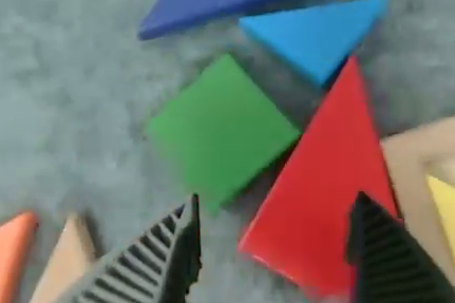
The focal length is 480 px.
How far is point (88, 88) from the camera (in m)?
0.161
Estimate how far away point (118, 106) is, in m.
0.160
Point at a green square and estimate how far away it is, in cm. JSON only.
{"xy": [222, 129], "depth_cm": 14.8}
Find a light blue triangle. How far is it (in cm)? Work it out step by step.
Location: (318, 34)
Edges: (313, 6), (326, 83)
Size in pixels = sqrt((326 - 313)^2 + (83 - 6)^2) = 78 px
Actual size: about 2.4 cm
Depth = focal length * actual size / size in pixels = 480 * 2.4 / 78 = 14.8 cm
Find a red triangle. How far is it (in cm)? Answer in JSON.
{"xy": [321, 184], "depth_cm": 14.4}
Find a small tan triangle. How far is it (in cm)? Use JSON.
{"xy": [63, 262], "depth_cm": 14.8}
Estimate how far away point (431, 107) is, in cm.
15.5
